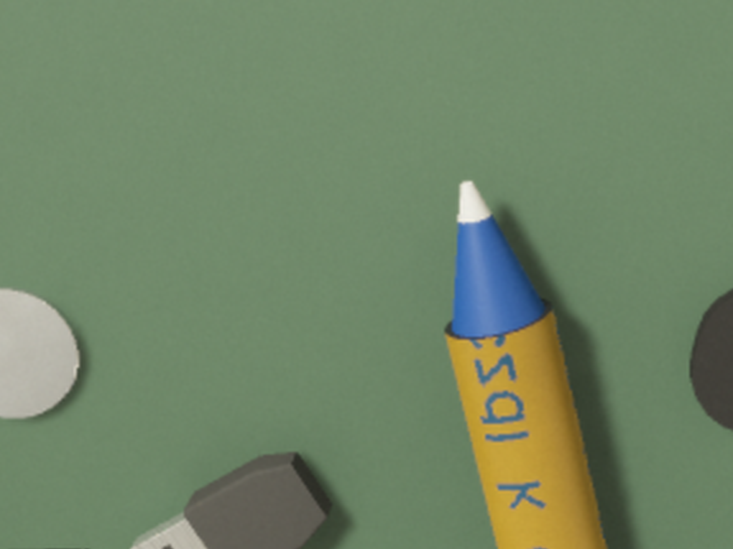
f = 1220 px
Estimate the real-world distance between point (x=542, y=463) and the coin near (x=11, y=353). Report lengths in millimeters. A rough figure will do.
90
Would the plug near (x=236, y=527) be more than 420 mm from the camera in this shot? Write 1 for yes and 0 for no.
0
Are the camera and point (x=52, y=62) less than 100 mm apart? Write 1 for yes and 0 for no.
0
